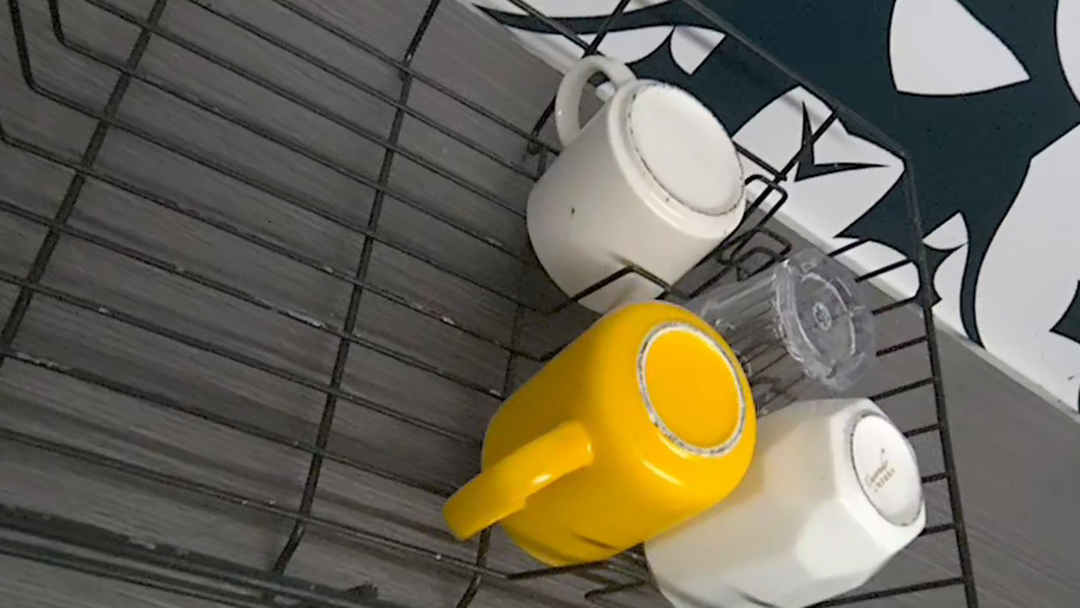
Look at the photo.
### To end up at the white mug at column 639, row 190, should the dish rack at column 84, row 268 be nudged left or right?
Right.

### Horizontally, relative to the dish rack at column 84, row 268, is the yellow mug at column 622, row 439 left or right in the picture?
Right.

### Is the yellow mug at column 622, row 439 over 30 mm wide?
Yes.

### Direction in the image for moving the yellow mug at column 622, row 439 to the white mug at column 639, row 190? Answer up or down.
Up.

